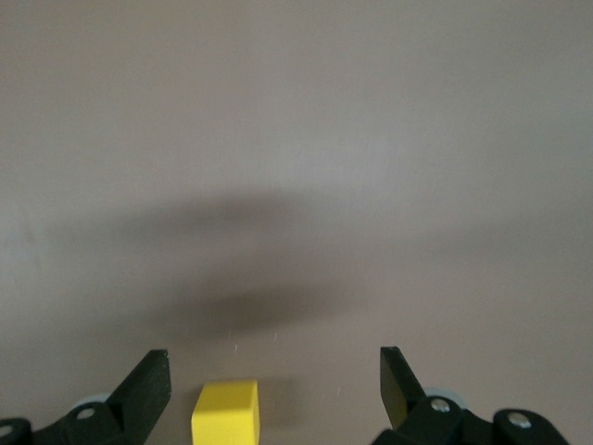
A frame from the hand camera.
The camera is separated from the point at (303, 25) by 32 cm.
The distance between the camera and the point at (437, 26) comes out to 32 cm.
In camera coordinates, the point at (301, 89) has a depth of 32 cm.
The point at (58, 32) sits 31 cm from the camera.
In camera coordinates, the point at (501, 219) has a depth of 33 cm.
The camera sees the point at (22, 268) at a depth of 32 cm.
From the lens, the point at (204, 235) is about 33 cm away.
